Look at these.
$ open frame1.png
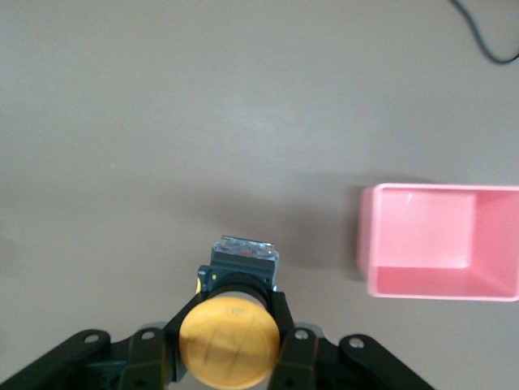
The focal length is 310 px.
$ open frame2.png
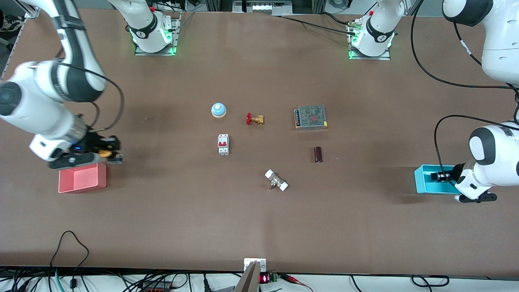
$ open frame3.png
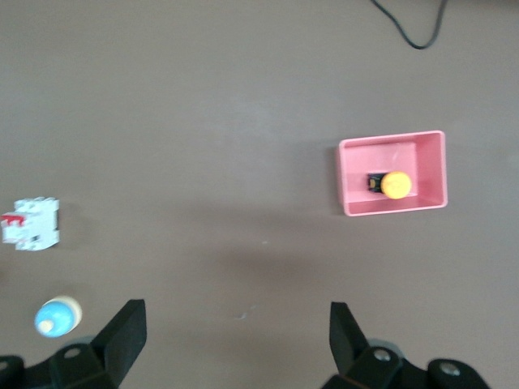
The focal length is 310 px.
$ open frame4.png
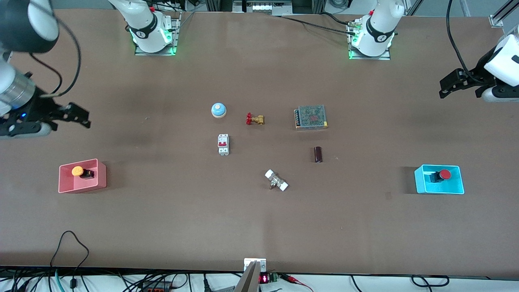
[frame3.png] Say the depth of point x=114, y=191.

Roughly 51.8 cm from the viewpoint.

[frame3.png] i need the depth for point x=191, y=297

53.5 cm.

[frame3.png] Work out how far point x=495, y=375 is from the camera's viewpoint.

54.0 cm, roughly.

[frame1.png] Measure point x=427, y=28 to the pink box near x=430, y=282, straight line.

approx 27.6 cm

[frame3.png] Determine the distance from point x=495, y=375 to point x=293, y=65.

I'd say 62.9 cm.

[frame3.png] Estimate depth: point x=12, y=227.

That's 46.0 cm.

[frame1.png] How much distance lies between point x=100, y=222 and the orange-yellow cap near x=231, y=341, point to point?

Approximately 31.5 cm.

